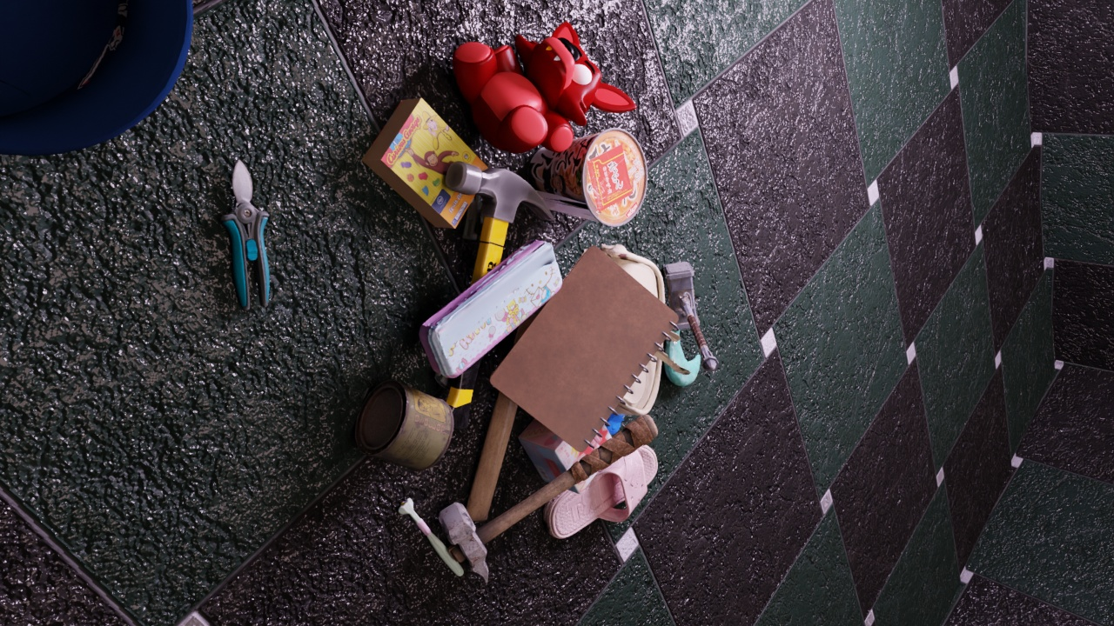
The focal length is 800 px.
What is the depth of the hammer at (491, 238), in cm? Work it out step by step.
Edges: (457, 162), (462, 425)
Actual size across the line of sight ~ 32.3 cm
Apparent size = sqrt((462 - 457)**2 + (425 - 162)**2) = 263 px
Depth = focal length * actual size / apparent size = 800 * 32.3 / 263 = 98.3 cm
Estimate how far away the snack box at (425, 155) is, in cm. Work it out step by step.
Edges: (386, 124), (471, 201)
Actual size across the line of sight ~ 13.5 cm
Apparent size = sqrt((471 - 386)**2 + (201 - 124)**2) = 115 px
Depth = focal length * actual size / apparent size = 800 * 13.5 / 115 = 93.9 cm
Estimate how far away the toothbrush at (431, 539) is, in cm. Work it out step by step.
Edges: (403, 502), (459, 576)
Actual size across the line of sight ~ 12.0 cm
Apparent size = sqrt((459 - 403)**2 + (576 - 502)**2) = 93 px
Depth = focal length * actual size / apparent size = 800 * 12.0 / 93 = 103.2 cm
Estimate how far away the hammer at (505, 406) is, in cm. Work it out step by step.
Edges: (530, 318), (474, 521)
Actual size across the line of sight ~ 28.1 cm
Apparent size = sqrt((530 - 474)**2 + (521 - 318)**2) = 211 px
Depth = focal length * actual size / apparent size = 800 * 28.1 / 211 = 106.5 cm
